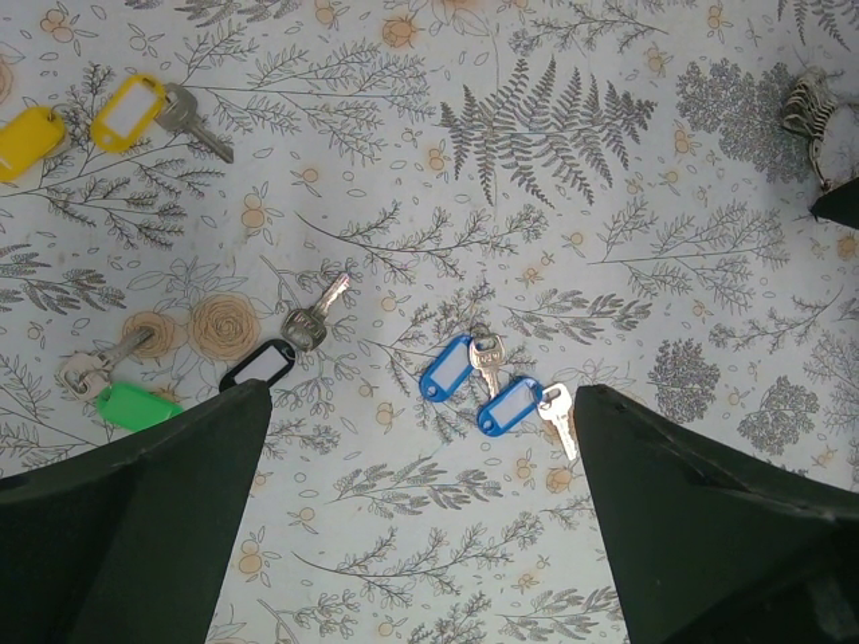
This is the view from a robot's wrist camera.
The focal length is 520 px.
(1) For the next grasp on the green tag, shift left or shift right?
Solution: Left
(2) From the tips of the fingers, how far forward along the approach axis is the green tag, in cm? Roughly is fine.
Solution: Roughly 7 cm
